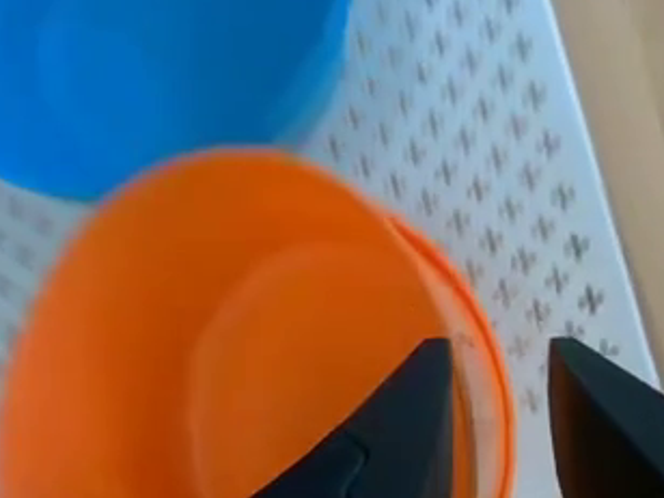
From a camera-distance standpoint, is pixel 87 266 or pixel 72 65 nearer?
pixel 87 266

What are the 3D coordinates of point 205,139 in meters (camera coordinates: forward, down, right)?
(0.216, -0.032, -0.036)

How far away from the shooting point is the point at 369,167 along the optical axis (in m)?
0.218

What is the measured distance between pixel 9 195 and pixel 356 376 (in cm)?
13.6

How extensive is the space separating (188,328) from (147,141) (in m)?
0.063

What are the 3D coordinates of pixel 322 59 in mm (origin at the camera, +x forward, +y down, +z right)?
(175, -46, -2)

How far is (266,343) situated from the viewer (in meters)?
0.189

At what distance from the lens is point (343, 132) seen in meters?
0.222

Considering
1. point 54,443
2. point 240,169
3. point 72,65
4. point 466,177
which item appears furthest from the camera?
point 72,65

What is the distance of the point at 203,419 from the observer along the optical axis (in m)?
0.198

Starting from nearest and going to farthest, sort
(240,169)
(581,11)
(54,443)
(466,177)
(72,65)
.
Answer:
(240,169), (54,443), (466,177), (72,65), (581,11)

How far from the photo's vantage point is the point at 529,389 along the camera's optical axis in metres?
0.197

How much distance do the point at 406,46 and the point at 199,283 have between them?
0.320 feet

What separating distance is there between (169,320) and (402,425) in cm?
12.7

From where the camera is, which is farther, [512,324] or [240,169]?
[512,324]

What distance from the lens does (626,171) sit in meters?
0.326

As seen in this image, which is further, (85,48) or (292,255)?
(85,48)

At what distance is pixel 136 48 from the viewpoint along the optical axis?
0.230m

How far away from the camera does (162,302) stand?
0.190 m

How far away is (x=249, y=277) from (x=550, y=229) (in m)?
0.087

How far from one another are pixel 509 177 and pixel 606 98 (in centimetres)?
16.0

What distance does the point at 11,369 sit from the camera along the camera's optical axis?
0.179 m

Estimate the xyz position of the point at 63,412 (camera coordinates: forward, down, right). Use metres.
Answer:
(0.188, 0.041, -0.066)
